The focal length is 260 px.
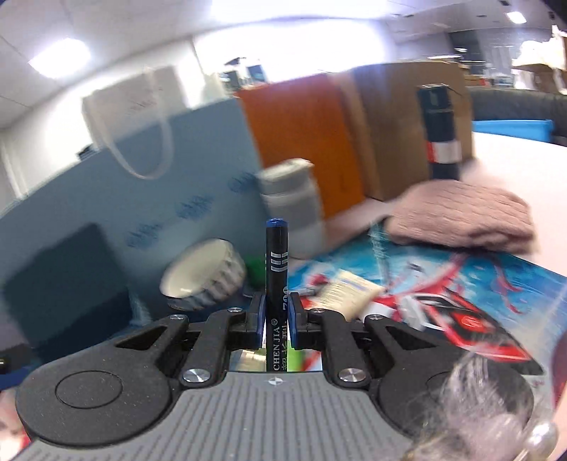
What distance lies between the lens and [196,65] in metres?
3.248

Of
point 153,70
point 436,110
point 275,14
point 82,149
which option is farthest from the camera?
point 275,14

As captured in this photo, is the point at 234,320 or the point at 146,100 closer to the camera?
the point at 234,320

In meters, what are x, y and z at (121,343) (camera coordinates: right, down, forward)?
(-0.048, 0.034, 0.067)

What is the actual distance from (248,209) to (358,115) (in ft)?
0.901

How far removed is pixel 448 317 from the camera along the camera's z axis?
227mm

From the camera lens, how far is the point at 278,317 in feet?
0.385

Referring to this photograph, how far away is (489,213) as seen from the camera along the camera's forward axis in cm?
27.3

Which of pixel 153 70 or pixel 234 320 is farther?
pixel 153 70

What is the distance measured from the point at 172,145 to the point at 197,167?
0.163 ft

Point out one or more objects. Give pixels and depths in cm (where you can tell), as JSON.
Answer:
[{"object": "pink knitted cloth", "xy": [460, 218], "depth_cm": 29.7}, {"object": "worktop", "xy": [524, 167]}]

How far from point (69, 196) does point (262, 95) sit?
346 millimetres

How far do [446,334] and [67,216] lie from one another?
1.543 feet

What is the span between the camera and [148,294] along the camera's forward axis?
14.02 inches

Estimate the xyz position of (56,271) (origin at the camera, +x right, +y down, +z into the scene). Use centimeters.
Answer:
(-29.6, 4.9, 26.7)

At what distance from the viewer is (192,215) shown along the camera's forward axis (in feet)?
1.216

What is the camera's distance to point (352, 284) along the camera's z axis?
0.301 meters

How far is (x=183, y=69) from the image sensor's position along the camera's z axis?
3195 millimetres
